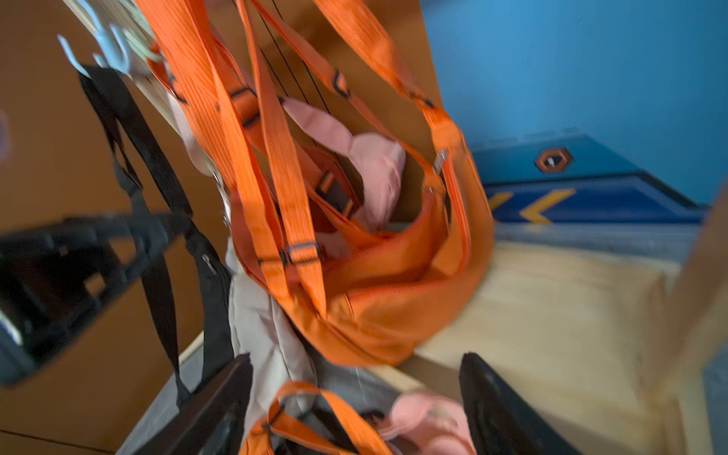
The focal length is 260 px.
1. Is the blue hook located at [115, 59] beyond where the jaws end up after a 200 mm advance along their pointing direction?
yes
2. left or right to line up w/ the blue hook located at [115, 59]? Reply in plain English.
Pretty sure it's left.
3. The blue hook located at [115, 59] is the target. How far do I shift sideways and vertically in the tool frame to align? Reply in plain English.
It's 283 mm left and 114 mm up.
